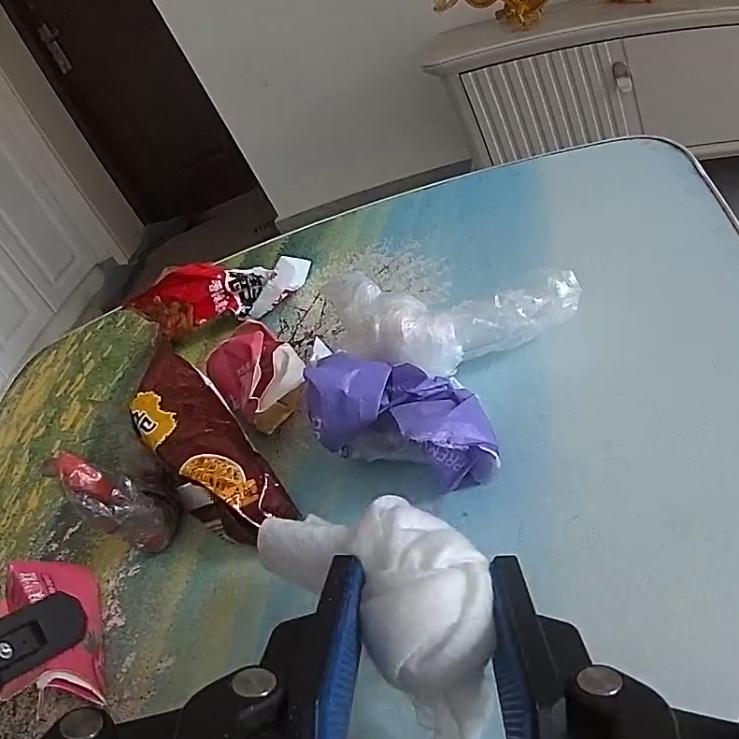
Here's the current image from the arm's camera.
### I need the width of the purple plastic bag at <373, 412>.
3.0 centimetres

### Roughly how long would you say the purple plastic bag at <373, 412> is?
6.2 centimetres

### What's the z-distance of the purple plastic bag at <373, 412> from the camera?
17.5 centimetres

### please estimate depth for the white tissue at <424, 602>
10.6 centimetres

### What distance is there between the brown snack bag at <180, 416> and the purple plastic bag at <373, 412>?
8.0 centimetres

